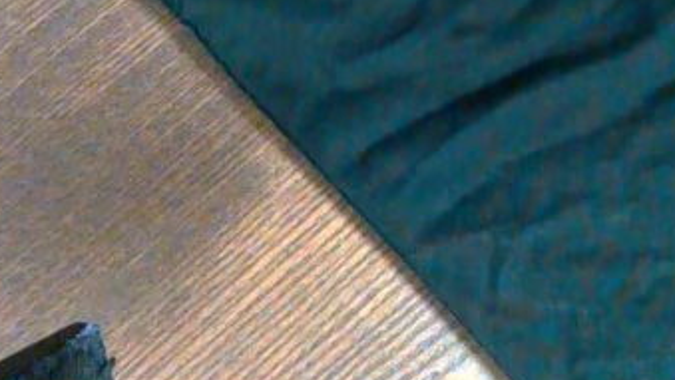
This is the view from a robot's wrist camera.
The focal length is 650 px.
What depth does the camera see pixel (528,16) at? Use centimetres. No need to be exact.

Approximately 19 cm

how far away is pixel (417,285) from the camera in this shot
Use centimetres. No need to be exact.

Approximately 19 cm

Please tell me the depth of pixel (50,361) as seen from the camera. Use centimetres. No need to be exact.

Approximately 9 cm

Tell me the distance from the viewpoint to pixel (206,174). Use centimetres. No need to be exact.

Approximately 19 cm

I'd like the distance from the camera to pixel (654,158). Use centimetres. No need to be exact.

Approximately 19 cm

